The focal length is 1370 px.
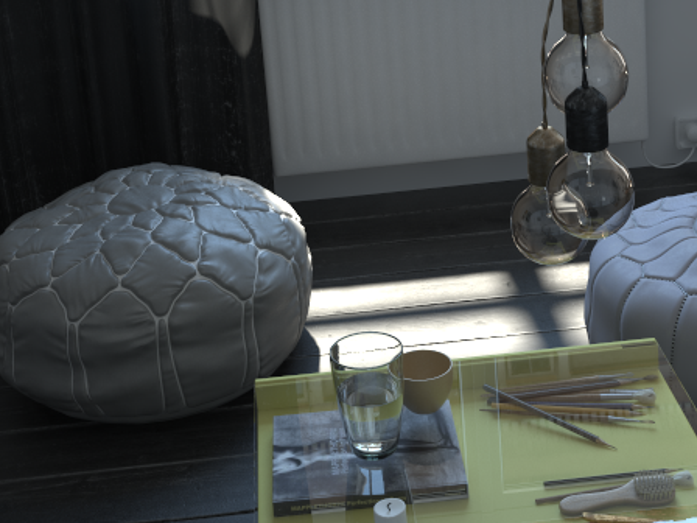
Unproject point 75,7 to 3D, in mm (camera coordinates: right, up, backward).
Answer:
(-652, 598, -3210)

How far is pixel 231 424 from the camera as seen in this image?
276 centimetres

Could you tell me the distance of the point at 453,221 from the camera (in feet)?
11.6

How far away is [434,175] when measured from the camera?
12.3ft

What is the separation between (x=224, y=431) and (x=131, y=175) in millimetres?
599

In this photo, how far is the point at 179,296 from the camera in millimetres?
2646

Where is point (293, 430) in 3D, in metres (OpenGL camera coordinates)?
(-0.46, -1.36, -11.76)

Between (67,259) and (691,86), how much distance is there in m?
1.82

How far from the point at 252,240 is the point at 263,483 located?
9.23 meters

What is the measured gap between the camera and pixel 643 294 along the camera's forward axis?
2.38 meters

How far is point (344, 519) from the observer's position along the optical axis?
1149 cm

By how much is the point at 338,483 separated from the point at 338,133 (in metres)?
8.24

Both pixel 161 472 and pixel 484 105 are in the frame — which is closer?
pixel 161 472

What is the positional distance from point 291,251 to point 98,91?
0.79m

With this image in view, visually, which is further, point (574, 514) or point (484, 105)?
point (574, 514)

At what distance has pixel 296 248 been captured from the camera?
2850mm

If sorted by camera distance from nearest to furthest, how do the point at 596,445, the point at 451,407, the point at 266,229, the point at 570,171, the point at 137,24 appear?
the point at 570,171 < the point at 266,229 < the point at 137,24 < the point at 596,445 < the point at 451,407

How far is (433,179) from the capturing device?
374cm

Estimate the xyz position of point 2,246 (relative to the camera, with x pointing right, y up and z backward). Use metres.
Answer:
(-0.70, 0.03, -2.83)

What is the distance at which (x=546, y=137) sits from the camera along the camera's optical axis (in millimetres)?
1257

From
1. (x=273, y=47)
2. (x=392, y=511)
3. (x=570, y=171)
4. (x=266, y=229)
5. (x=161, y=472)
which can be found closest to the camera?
(x=570, y=171)

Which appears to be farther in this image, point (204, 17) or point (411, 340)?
point (204, 17)

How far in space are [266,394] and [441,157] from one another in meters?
8.44
